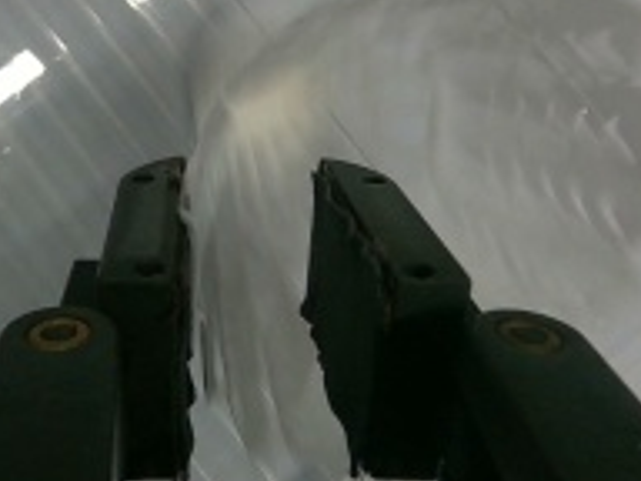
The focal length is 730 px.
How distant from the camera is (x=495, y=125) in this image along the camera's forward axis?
176mm

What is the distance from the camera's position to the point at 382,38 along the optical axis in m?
0.172

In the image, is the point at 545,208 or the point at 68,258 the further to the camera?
the point at 545,208

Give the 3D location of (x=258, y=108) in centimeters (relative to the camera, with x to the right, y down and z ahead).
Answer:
(-1.4, -3.0, 16.3)

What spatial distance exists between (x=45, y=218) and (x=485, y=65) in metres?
0.108

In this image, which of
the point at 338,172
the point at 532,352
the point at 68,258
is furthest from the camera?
the point at 68,258

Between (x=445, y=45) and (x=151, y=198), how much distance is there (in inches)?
4.05

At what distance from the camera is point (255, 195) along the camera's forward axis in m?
0.161

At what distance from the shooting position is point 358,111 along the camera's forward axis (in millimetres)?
170

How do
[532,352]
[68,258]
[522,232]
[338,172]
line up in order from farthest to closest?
[522,232] > [68,258] > [338,172] > [532,352]

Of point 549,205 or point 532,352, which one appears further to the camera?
point 549,205

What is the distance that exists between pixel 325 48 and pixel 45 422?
0.129 meters

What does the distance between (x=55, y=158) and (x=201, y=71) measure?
0.129 ft

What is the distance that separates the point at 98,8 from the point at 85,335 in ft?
0.375

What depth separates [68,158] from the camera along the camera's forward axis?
0.156 metres

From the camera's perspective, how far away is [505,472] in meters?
0.065

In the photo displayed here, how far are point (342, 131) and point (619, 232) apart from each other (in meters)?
0.070

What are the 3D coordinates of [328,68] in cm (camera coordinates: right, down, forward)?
(0.1, -4.0, 16.9)

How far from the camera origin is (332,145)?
167mm

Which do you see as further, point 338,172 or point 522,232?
point 522,232

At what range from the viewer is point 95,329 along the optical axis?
7.0 cm

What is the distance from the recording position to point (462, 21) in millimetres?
177

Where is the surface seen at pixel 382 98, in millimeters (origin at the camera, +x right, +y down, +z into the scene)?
(14, -33, 171)
